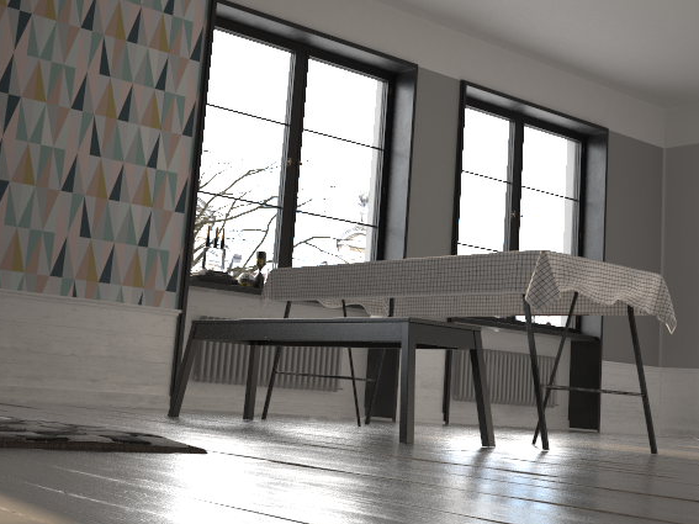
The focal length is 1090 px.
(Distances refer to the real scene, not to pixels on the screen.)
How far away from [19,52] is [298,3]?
2086mm

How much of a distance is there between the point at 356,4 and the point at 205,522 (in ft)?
22.4

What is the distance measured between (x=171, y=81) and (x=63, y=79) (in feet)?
2.37

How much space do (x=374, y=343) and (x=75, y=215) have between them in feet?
7.82

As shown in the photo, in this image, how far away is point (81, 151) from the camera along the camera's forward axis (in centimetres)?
636

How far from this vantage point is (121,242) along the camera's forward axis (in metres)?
6.50

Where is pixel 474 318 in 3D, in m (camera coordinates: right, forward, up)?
(0.99, 8.66, -0.44)

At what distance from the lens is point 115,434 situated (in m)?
2.60

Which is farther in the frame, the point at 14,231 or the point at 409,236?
the point at 409,236

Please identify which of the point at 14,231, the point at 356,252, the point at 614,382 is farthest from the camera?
the point at 356,252

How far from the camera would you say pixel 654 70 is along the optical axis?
9019 millimetres

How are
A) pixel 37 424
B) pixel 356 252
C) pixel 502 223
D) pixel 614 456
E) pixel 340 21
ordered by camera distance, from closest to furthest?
pixel 37 424 < pixel 614 456 < pixel 340 21 < pixel 356 252 < pixel 502 223

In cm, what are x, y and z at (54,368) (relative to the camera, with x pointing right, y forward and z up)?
(-166, 620, -59)

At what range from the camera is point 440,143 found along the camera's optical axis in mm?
8242

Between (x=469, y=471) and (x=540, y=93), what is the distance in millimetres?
6808

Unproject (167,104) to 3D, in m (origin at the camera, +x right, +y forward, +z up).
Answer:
(-1.13, 6.74, 0.98)

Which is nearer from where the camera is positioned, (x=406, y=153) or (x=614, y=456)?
(x=614, y=456)

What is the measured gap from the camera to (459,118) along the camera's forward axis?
836 cm

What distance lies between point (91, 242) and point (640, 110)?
5.60 m

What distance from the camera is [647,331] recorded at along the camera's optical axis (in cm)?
978

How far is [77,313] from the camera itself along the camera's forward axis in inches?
248

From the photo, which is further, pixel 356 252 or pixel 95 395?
pixel 356 252

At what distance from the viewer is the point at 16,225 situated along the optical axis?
20.0ft
